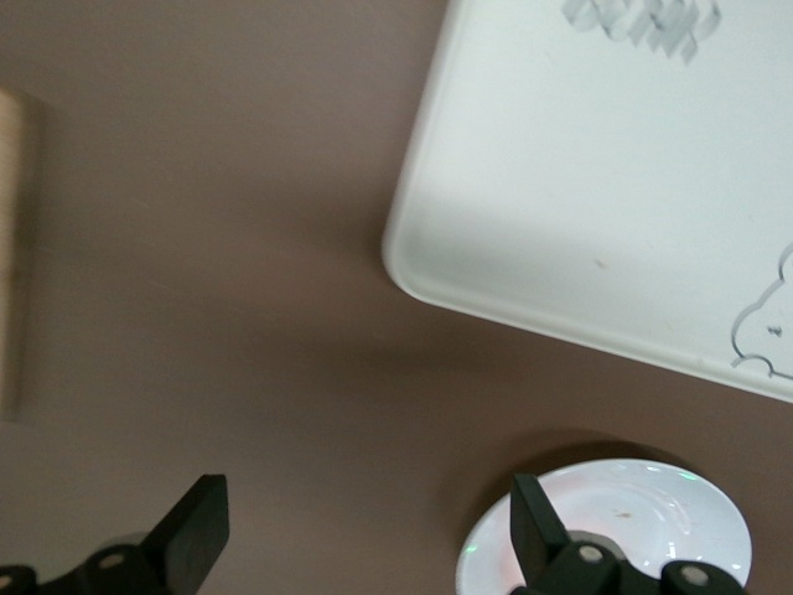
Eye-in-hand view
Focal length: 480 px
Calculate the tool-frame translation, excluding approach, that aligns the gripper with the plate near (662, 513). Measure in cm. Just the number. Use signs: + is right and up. 21.7, -12.3
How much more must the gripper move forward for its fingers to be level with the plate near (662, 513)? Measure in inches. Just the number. 8.0
